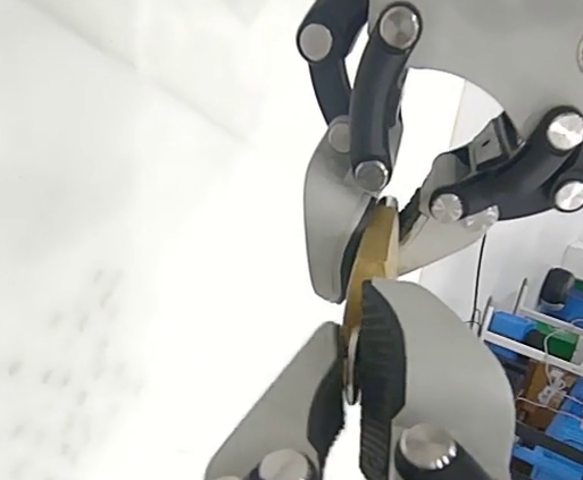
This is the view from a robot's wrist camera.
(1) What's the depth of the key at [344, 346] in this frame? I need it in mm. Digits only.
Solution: 121
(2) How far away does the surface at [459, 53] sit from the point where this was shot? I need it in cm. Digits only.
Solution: 13.4
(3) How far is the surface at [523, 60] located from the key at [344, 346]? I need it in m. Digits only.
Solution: 0.079
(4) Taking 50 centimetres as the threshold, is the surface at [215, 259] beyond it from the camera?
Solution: no
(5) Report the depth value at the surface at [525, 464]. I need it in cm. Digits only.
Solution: 256.9
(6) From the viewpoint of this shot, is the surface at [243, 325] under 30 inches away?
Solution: yes
